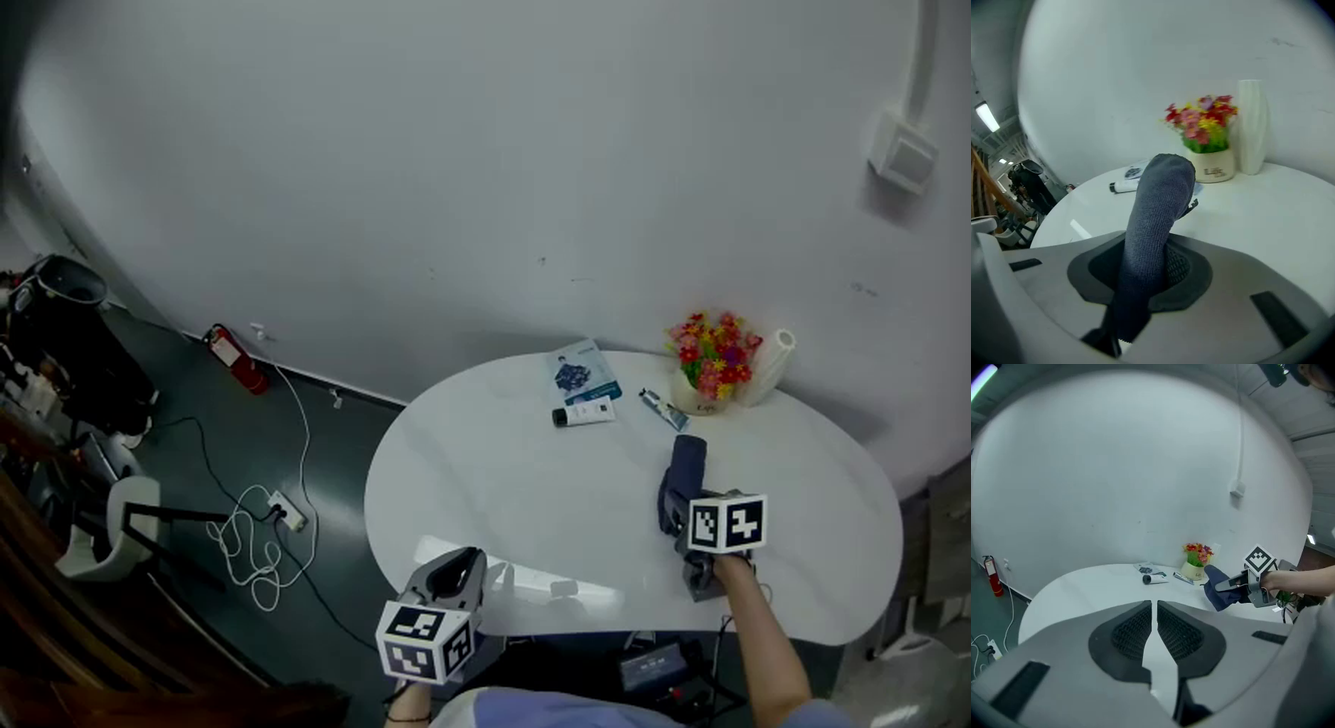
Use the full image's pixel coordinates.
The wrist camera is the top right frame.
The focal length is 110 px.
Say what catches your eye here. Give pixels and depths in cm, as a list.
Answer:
- dark blue cloth (1154,213): 8.0 cm

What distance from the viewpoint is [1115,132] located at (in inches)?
16.70

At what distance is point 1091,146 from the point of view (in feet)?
1.885

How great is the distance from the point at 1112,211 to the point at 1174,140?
29.4cm

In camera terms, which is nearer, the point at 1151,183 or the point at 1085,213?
the point at 1151,183

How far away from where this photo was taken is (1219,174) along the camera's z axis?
0.757ft

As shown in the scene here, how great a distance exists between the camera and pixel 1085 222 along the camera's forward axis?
27.7cm

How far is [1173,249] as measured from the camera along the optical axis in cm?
7.2

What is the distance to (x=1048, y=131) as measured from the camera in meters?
0.755

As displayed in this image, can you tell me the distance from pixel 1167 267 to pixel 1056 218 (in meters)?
0.493

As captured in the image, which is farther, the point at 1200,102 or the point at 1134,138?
the point at 1134,138

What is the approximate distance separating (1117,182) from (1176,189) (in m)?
0.267

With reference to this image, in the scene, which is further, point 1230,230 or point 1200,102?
point 1200,102

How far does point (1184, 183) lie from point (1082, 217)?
0.339 m

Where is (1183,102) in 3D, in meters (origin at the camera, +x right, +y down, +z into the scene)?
(0.087, -0.217, 0.253)

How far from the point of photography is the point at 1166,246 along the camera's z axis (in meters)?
0.080

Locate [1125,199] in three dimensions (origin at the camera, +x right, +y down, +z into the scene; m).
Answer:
(-0.080, 0.052, 0.306)

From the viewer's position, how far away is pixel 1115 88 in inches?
11.43
